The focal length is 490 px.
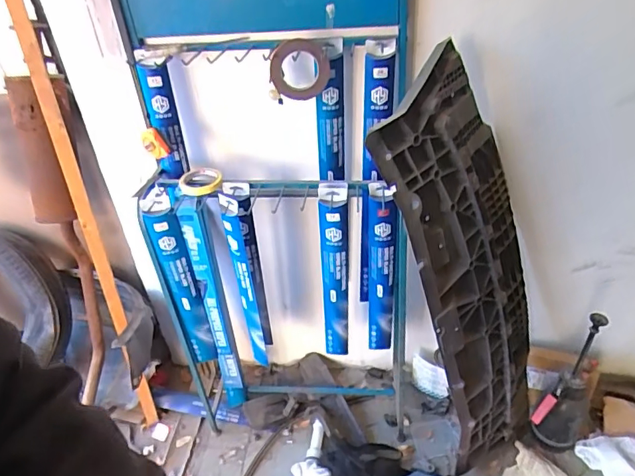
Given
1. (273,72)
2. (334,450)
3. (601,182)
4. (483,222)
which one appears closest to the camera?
(273,72)

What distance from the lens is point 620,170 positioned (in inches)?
50.15

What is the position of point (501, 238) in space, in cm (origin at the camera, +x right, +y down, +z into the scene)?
(45.0, 0.2, 121.5)

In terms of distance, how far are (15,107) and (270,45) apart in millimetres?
704

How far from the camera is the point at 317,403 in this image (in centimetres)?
157.4

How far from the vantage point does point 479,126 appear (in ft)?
3.59

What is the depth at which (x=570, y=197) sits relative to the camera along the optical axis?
1336 millimetres

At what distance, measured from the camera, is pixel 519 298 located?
1.33 metres

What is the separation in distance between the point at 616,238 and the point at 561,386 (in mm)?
423

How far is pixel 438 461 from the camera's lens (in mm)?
1451

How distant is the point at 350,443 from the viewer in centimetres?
146.8

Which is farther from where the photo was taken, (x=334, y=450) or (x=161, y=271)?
(x=334, y=450)

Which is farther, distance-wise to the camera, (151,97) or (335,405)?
(335,405)

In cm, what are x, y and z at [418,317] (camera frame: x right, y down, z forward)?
(32.3, 25.5, 158.3)

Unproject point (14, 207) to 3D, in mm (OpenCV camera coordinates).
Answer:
(-965, -97, 1558)

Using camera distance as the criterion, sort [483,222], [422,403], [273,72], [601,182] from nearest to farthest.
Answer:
1. [273,72]
2. [483,222]
3. [601,182]
4. [422,403]

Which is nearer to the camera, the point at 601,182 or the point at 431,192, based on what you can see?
the point at 431,192

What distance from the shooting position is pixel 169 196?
1101mm

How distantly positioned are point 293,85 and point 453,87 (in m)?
0.34

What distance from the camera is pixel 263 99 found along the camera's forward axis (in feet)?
3.53

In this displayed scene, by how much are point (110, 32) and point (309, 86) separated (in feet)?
1.36

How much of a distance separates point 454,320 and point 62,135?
1.04 metres

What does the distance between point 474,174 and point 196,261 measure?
0.67m
